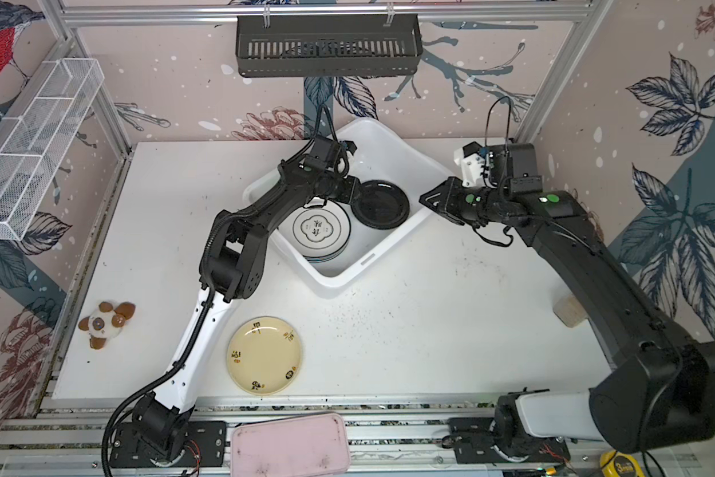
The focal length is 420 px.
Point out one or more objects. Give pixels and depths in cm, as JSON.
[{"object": "yellow plate", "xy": [264, 355], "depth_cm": 85.1}, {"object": "black corrugated cable hose", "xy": [171, 368], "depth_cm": 66.5}, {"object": "white mesh wire shelf", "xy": [31, 139], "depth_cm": 81.7}, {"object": "horizontal aluminium rail", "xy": [322, 14], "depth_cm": 92.3}, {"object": "brown mushroom figurine", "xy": [103, 322], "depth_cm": 86.3}, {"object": "pink pad", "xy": [262, 452], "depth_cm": 71.3}]
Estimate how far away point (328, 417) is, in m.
0.756
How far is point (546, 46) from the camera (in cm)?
103.2
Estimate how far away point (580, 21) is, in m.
0.955
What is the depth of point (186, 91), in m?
1.132
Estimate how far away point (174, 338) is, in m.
0.676
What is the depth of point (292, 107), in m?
1.194
